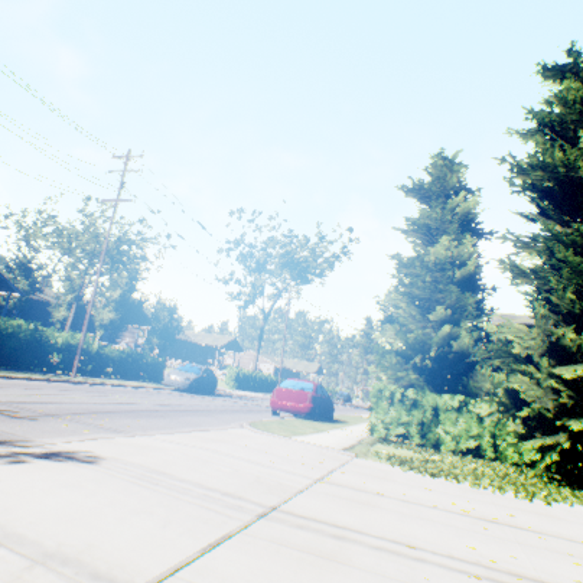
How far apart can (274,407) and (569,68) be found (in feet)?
50.9

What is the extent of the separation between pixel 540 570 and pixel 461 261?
15718 millimetres

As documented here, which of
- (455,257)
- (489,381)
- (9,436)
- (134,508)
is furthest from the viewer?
(455,257)

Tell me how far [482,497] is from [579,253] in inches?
287

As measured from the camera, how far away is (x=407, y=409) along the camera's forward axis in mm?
16705

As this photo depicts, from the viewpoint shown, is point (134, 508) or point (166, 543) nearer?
point (166, 543)

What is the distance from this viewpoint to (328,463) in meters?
9.43

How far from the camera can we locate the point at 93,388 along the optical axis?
17937 millimetres

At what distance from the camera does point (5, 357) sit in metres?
19.4

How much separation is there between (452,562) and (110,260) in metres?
29.7

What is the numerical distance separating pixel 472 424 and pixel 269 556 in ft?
44.5

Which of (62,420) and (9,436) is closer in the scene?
(9,436)

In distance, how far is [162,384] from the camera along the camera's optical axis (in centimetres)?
2965

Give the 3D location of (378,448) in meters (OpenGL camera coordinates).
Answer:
(2.37, -4.37, -14.34)

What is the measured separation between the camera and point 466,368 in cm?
2034

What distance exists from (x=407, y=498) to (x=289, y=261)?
165ft

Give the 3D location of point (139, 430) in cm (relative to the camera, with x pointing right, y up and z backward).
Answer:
(-302, -266, -909)

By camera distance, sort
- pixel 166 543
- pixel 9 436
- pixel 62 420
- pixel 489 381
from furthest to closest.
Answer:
pixel 489 381, pixel 62 420, pixel 9 436, pixel 166 543

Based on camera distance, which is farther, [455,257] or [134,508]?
[455,257]

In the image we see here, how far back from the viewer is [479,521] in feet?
22.5

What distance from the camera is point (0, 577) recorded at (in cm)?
267

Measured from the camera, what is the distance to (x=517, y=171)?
551 inches

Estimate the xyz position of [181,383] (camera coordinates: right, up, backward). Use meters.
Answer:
(-6.40, -5.06, -26.37)
